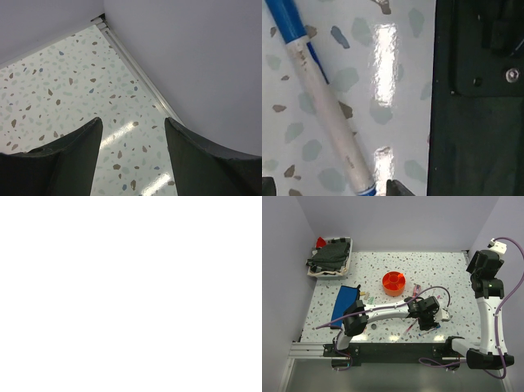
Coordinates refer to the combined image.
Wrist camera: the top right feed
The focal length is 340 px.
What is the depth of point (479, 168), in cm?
23.9
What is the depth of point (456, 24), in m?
0.210
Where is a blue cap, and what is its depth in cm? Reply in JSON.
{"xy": [285, 13], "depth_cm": 19.7}
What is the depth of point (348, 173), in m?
0.226
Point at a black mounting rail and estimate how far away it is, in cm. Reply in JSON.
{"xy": [500, 134], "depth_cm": 23.5}
